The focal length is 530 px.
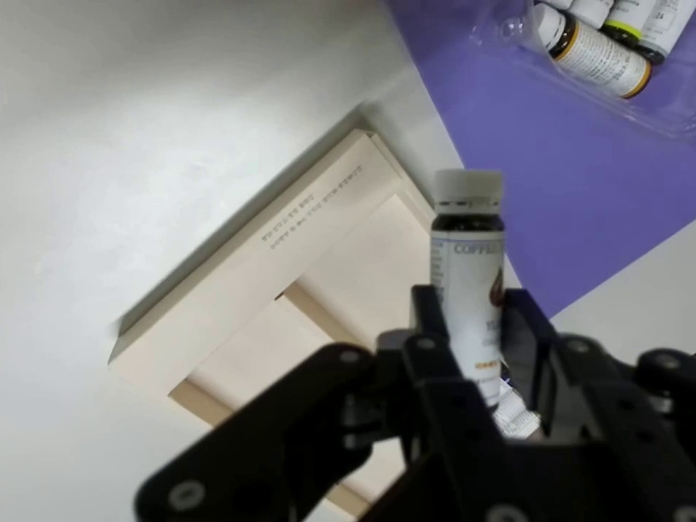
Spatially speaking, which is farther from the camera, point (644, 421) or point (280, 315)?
point (280, 315)

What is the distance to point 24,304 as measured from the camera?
0.286 m

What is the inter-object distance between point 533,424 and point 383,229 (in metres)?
0.209

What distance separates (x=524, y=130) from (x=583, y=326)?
17.0 cm

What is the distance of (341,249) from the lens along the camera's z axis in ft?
1.035

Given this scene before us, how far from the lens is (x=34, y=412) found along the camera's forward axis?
1.023ft

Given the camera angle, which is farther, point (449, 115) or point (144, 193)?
point (449, 115)

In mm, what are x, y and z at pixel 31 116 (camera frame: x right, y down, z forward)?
(-144, -66, 252)

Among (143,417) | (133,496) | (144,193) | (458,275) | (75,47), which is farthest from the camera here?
(133,496)

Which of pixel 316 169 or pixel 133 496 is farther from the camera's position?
pixel 133 496

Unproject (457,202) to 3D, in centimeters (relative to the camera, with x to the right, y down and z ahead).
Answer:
(3.4, -1.8, 16.2)

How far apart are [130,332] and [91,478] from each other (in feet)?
0.374

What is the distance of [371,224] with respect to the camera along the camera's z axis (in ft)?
1.029

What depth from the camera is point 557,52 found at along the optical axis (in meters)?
0.280

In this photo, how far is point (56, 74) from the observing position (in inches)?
9.76

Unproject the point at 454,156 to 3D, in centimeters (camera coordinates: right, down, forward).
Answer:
(6.3, -6.2, 31.4)

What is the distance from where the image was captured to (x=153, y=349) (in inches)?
11.22

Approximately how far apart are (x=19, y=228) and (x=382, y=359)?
22.4 centimetres

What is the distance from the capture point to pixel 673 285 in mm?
407

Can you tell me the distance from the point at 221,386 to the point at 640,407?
278 mm

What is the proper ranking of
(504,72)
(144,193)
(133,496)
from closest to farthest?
(144,193) < (504,72) < (133,496)

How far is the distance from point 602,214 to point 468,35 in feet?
0.527

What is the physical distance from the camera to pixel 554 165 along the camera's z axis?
33.4cm
